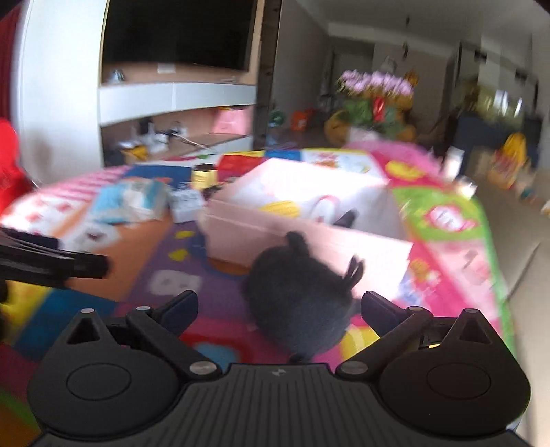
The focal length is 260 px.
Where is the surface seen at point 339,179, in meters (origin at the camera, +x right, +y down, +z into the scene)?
(0.090, -0.079, 0.372)

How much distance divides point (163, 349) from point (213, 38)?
2157 mm

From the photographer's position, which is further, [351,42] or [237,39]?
[351,42]

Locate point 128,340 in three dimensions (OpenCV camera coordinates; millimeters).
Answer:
(-55, 39, 76)

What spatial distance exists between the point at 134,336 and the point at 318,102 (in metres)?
5.610

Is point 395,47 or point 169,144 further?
point 395,47

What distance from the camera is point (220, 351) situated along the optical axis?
172 millimetres

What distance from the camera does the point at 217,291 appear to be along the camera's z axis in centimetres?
22.6

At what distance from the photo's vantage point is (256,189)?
0.352m

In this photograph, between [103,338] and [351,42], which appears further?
[351,42]

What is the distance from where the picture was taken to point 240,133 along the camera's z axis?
2222 mm

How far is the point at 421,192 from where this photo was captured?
507 mm

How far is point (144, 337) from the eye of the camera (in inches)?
2.66

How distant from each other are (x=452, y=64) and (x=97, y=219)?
215.13 inches

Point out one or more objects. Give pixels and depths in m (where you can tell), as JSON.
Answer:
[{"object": "pink open box", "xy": [309, 237]}, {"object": "black plush toy", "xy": [299, 303], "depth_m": 0.149}]

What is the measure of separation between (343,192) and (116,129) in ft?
5.012

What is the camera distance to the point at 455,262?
32.6 cm

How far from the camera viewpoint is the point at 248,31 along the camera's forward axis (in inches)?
71.29
